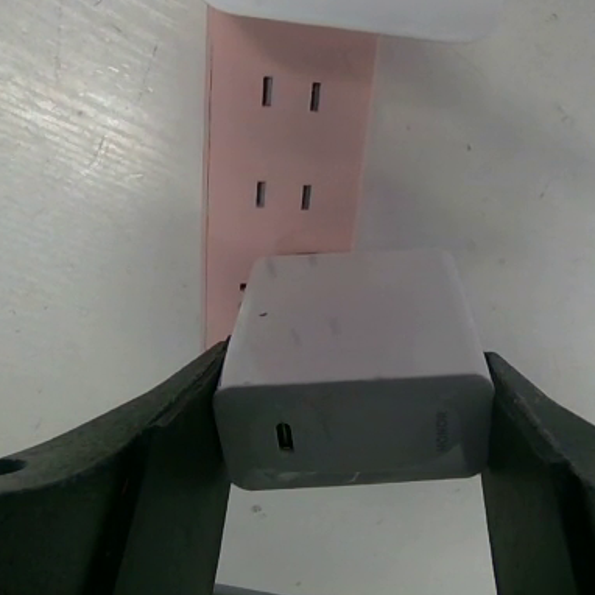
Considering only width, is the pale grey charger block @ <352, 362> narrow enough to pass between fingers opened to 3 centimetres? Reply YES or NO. NO
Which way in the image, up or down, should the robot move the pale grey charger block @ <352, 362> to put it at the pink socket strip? Up
